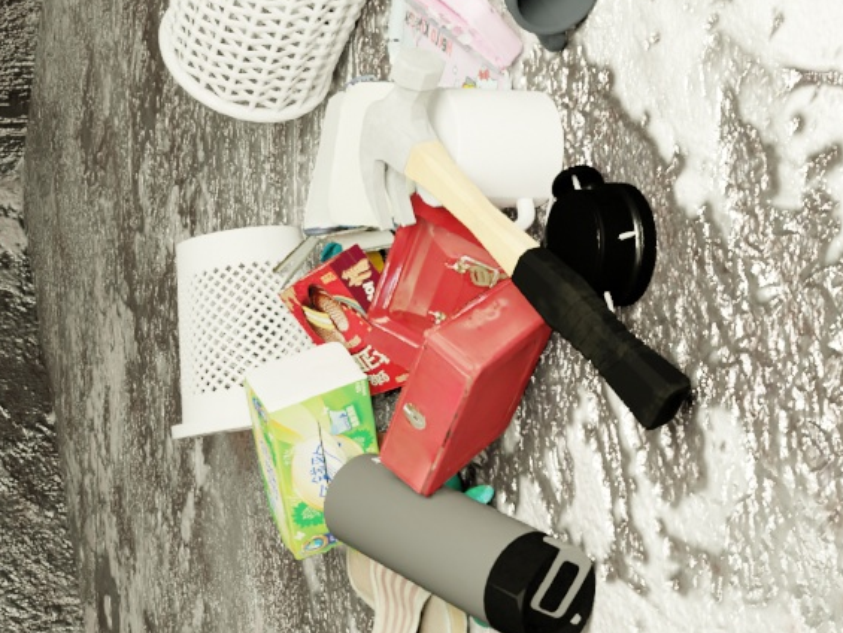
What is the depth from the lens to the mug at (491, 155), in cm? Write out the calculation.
Edge pixels: (519, 90), (519, 228)
True span parallel to the image plane ≈ 10.8 cm
Apparent span = 228 - 90 = 138 px
Focal length ≈ 1370 px
Distance = focal length × true span / apparent span = 1370 × 10.8 / 138 = 107.2 cm
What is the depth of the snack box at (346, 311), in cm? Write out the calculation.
Edge pixels: (321, 264), (403, 384)
True span parallel to the image plane ≈ 13.9 cm
Apparent span = √((403 - 321)² + (384 - 264)²) = 145 px
Distance = focal length × true span / apparent span = 1370 × 13.9 / 145 = 131.3 cm
